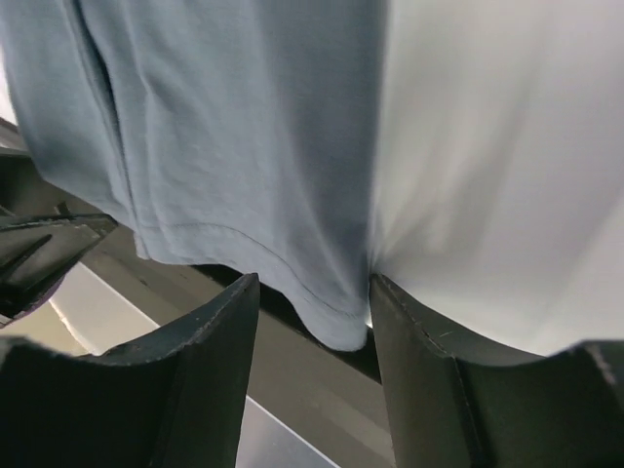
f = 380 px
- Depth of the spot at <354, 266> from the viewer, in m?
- roughly 0.168 metres
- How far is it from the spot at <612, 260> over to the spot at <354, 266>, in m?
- roughly 0.092 metres
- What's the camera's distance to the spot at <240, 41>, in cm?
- roughly 14.9 centimetres
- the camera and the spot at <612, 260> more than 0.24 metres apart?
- no
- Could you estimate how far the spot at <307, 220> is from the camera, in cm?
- roughly 17.1 centimetres
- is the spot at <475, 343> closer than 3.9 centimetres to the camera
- no
